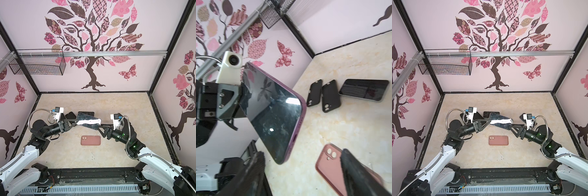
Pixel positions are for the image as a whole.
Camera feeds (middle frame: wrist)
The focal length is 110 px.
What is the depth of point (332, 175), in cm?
27.1
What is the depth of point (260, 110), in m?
0.137
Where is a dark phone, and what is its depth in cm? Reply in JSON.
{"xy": [363, 90], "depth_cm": 34.9}
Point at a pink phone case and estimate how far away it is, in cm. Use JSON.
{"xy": [330, 162], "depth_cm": 29.1}
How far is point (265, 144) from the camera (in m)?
0.124
